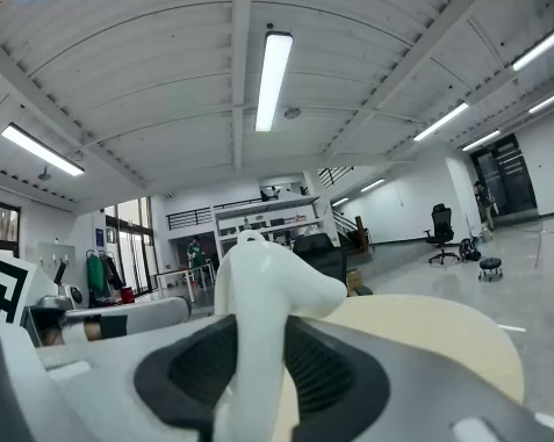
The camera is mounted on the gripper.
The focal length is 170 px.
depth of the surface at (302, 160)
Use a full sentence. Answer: From the viewpoint of this photo, the surface at (302, 160) is 355 centimetres away.
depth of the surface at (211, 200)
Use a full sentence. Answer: From the viewpoint of this photo, the surface at (211, 200) is 509 centimetres away.
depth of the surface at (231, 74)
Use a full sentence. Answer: From the viewpoint of this photo, the surface at (231, 74) is 145 centimetres away.
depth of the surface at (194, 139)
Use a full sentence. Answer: From the viewpoint of this photo, the surface at (194, 139) is 228 centimetres away.
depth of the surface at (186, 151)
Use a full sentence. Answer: From the viewpoint of this photo, the surface at (186, 151) is 247 centimetres away.
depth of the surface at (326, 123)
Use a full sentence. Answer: From the viewpoint of this photo, the surface at (326, 123) is 265 centimetres away.
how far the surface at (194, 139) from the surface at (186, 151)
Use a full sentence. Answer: Going straight from the surface at (194, 139) to the surface at (186, 151) covers 31 centimetres.
